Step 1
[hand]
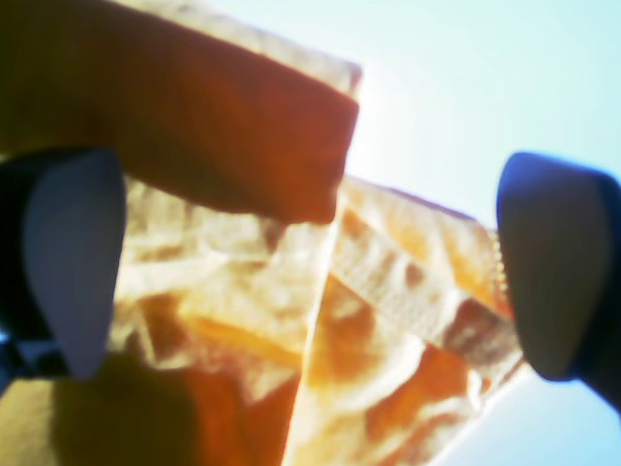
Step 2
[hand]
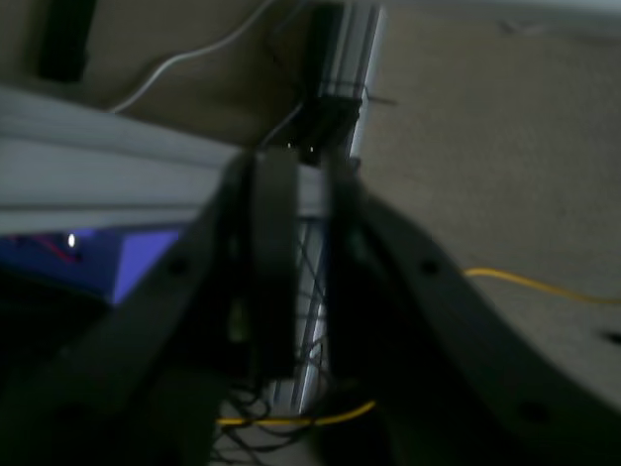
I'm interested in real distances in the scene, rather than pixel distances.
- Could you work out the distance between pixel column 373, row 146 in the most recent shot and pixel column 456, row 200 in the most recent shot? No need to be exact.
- ~147 millimeters.
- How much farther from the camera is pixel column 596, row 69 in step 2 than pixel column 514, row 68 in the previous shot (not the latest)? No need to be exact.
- 592 millimeters.
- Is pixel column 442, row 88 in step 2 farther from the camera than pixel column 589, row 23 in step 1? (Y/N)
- Y.
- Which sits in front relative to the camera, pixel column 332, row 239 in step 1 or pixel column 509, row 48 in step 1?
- Pixel column 332, row 239 in step 1.
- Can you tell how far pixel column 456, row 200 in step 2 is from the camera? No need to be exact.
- ~805 millimeters.
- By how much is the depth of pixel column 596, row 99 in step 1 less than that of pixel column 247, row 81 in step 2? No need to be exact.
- 697 millimeters.
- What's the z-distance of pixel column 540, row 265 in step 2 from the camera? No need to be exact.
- ~785 millimeters.
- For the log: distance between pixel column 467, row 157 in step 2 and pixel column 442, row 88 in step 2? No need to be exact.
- ~108 millimeters.
